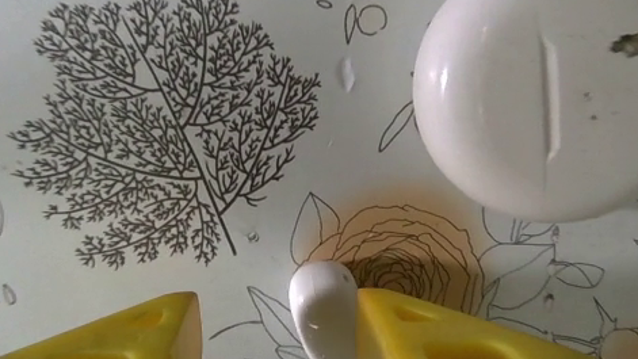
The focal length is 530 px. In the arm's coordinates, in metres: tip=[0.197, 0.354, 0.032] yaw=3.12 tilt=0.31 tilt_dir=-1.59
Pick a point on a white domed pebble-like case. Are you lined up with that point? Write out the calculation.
White domed pebble-like case: at (553, 80)
Spot straight below the gripper: (277, 269)
Error right in the picture ~ 0.045 m
Error up in the picture ~ 0.041 m
Picture right, in the arm's axes = (cos(yaw), sin(yaw)) = (cos(3.12), sin(3.12)) = (-1.000, 0.022)
Picture up, in the arm's axes = (-sin(yaw), cos(yaw)) = (-0.022, -1.000)
Move = error right * picture right + error up * picture up = 0.045 * (-1.000, 0.022) + 0.041 * (-0.022, -1.000) = (-0.046, -0.040) m
Goal = tip + move = (0.197, 0.354) + (-0.046, -0.040) = (0.151, 0.314) m
Distance to move = sqrt((-0.046)**2 + (-0.040)**2) = 0.061 m
Lined up (within 0.02 m)? 0.061 >= 0.02, so no
